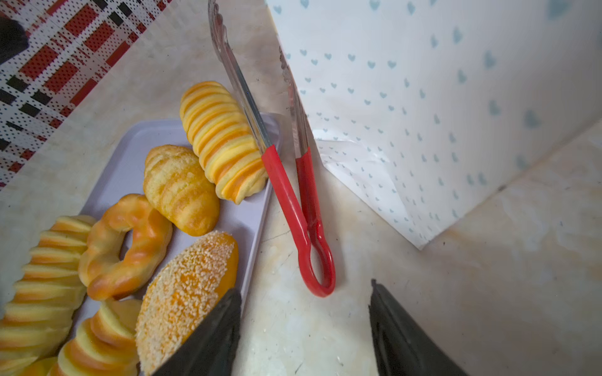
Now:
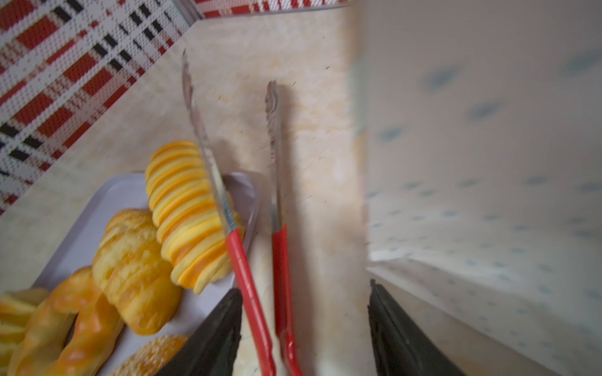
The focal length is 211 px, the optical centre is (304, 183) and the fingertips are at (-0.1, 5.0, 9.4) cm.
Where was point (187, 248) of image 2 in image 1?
[229, 164]
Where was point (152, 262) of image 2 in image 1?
[195, 182]
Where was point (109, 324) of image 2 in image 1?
[162, 232]
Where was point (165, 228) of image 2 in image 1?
[206, 151]
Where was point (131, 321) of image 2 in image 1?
[185, 223]
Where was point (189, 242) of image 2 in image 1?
[230, 160]
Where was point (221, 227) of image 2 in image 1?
[257, 148]
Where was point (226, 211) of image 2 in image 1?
[262, 132]
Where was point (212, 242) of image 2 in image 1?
[250, 159]
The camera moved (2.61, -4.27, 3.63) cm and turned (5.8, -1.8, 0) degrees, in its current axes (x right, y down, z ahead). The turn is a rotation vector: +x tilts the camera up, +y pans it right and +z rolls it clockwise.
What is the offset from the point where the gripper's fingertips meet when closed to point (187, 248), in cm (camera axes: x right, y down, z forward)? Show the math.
Match in image 1: (229, 164)
Lens distortion: small, but non-square pixels can throw off triangulation
Depth: about 16.2 cm
Right of the camera: about -9.1 cm
Down from the camera: about 4.6 cm
Offset = (right, down, depth) - fingertips = (-9.1, 4.6, 16.2) - (-0.1, 5.0, 9.4) = (-9.0, -0.4, 6.8) cm
Would closing now pinch that exact spot? no
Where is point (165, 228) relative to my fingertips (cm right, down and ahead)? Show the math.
Match in image 1: (206, 151)
Lens distortion: small, but non-square pixels can throw off triangulation
Depth: about 17.2 cm
Right of the camera: about -11.4 cm
Down from the camera: about 3.4 cm
Offset = (right, down, depth) - fingertips = (-11.4, 3.4, 17.2) - (-0.1, 5.0, 9.4) = (-11.3, -1.6, 7.8) cm
Would closing now pinch that exact spot? no
